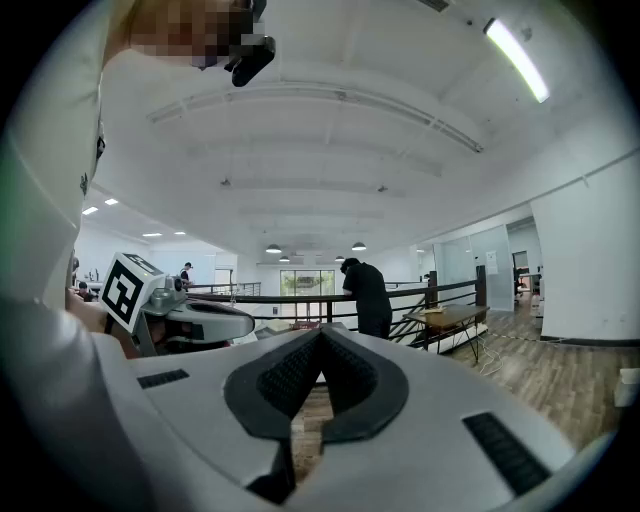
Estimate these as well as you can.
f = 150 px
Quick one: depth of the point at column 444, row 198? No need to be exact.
303 cm

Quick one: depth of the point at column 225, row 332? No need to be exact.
15 cm

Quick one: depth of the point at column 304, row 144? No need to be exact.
260 cm

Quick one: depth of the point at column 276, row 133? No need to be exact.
227 cm

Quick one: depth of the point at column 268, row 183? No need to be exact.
370 cm

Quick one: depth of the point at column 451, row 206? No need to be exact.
286 cm

